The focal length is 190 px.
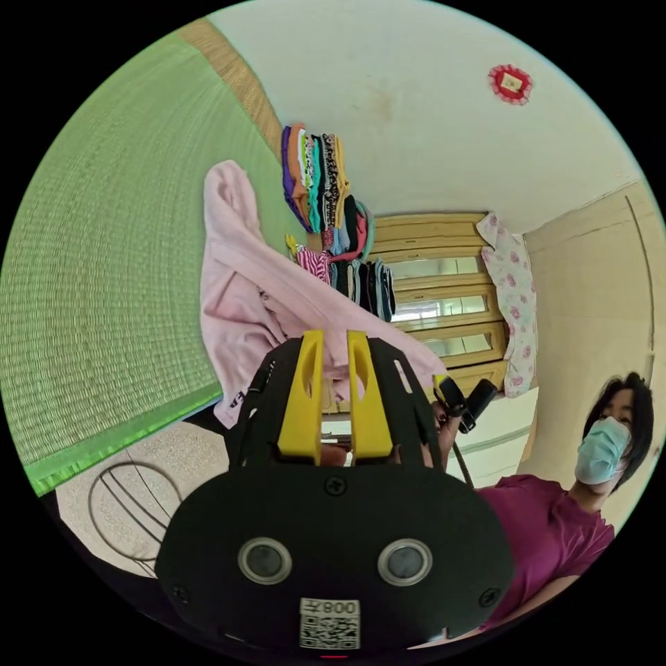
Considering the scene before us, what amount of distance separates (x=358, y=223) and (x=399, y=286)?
771mm

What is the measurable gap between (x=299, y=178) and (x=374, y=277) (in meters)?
0.871

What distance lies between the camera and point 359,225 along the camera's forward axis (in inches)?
51.63

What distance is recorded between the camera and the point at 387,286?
4.554ft

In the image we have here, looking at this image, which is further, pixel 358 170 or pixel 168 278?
pixel 358 170

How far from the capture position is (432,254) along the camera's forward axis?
1.704 meters

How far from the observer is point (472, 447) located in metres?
1.746

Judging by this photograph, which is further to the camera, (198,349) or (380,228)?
(380,228)

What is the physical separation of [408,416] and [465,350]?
6.986 feet

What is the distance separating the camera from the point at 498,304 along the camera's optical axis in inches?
61.25

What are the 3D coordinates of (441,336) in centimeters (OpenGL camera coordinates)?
(103.8, 3.1, -178.2)

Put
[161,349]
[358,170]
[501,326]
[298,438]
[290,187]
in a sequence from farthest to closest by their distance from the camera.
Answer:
1. [501,326]
2. [358,170]
3. [290,187]
4. [161,349]
5. [298,438]

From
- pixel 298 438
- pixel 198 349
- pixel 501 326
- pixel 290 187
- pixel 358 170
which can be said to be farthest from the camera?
pixel 501 326

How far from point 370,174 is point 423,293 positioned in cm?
118.8

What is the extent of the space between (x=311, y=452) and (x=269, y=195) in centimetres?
74.0

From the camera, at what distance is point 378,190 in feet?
4.400

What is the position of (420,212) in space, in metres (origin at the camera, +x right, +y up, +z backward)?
(0.875, 1.339, -1.698)

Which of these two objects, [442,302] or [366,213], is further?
[442,302]

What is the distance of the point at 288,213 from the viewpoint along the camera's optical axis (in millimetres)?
715

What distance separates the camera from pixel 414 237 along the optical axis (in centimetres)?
170.1

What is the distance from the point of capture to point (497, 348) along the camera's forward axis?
1644mm

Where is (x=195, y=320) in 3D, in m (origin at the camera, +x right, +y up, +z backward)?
(-0.201, 0.026, -0.234)

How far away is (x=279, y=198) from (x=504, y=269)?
7.173 feet
